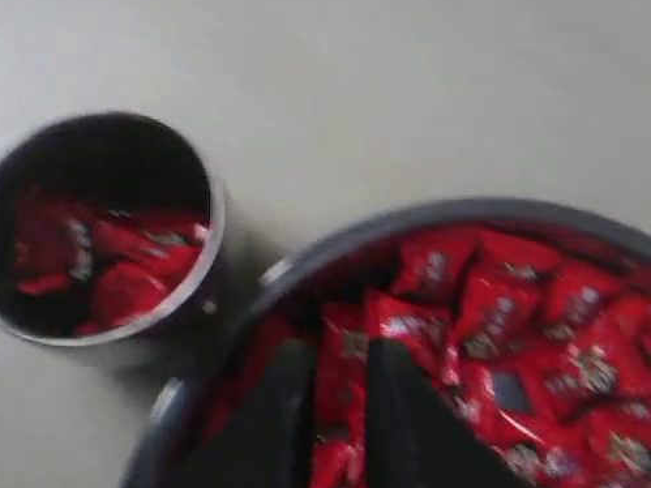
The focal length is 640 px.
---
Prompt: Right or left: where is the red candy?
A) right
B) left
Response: A) right

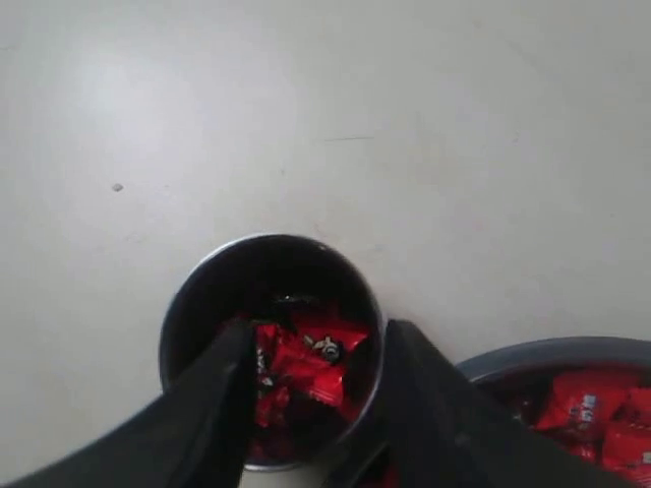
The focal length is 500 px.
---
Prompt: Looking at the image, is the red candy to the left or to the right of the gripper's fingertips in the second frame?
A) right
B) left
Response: A) right

